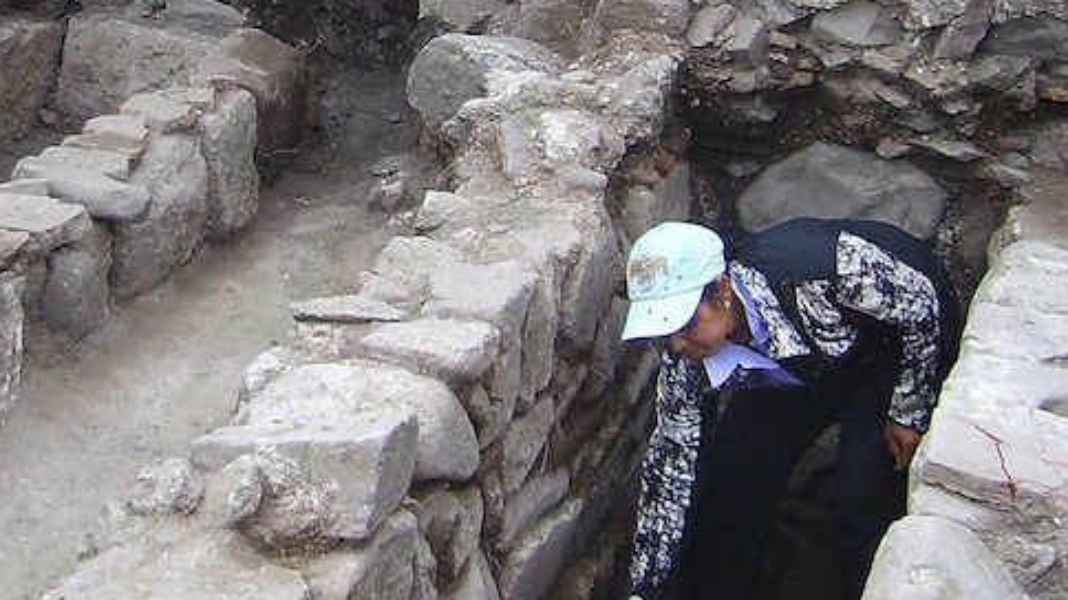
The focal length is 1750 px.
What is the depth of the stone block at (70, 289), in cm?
489.5
